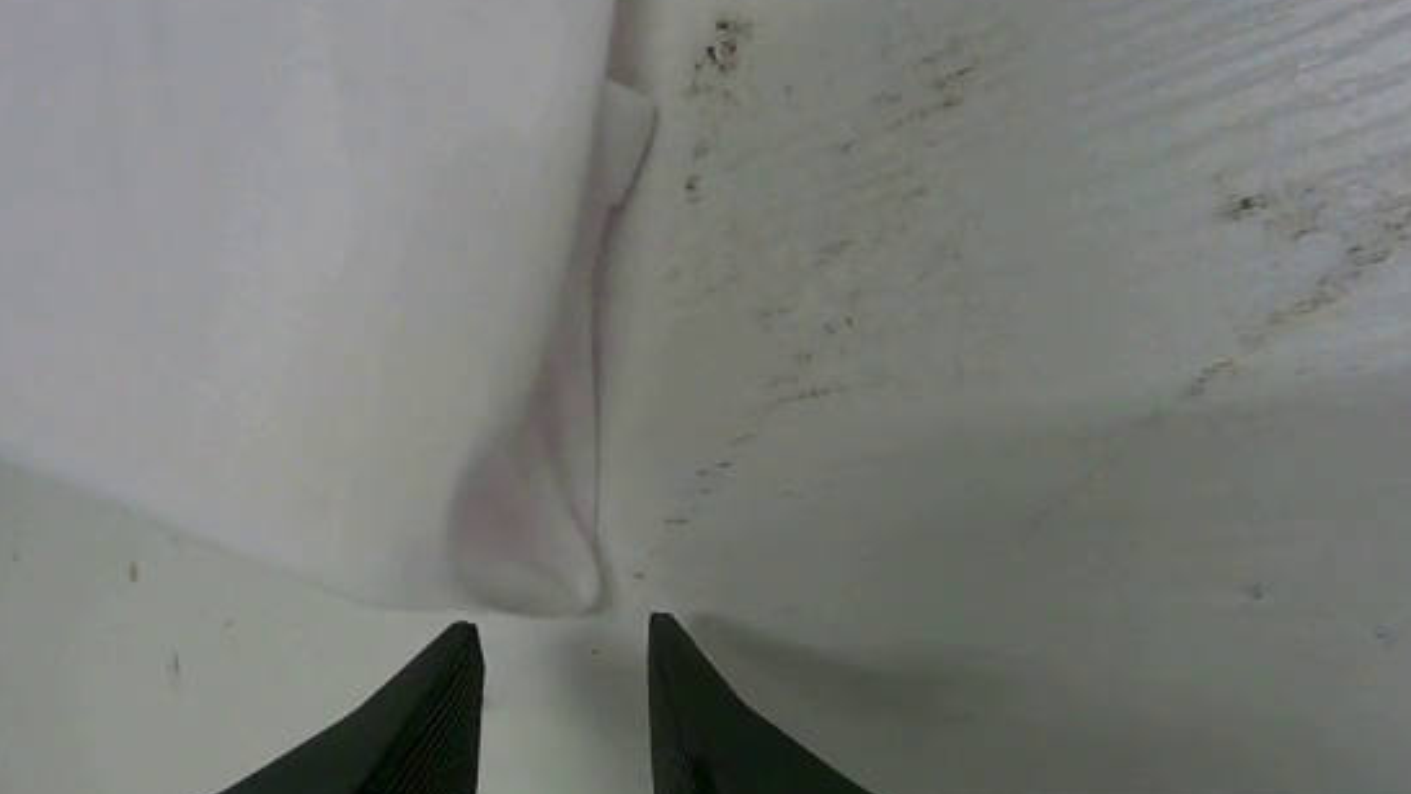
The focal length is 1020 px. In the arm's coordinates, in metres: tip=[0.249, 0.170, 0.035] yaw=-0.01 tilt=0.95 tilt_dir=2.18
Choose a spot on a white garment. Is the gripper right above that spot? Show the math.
White garment: pixel (205, 200)
Going straight down, the gripper lands at: (634, 615)
Error right in the picture ≈ -0.107 m
Error up in the picture ≈ 0.075 m
Picture right, in the arm's axes = (cos(yaw), sin(yaw)) = (cos(-0.01), sin(-0.01)) = (1.000, -0.010)
Picture up, in the arm's axes = (-sin(yaw), cos(yaw)) = (0.010, 1.000)
Move = error right × picture right + error up × picture up = -0.107 × (1.000, -0.010) + 0.075 × (0.010, 1.000) = (-0.106, 0.076) m
Goal = tip + move = (0.249, 0.170) + (-0.106, 0.076) = (0.143, 0.246) m
Length of the move = √((-0.106)² + 0.076²) = 0.130 m
Lined up (within 0.02 m)? 0.130 ≥ 0.02, so no
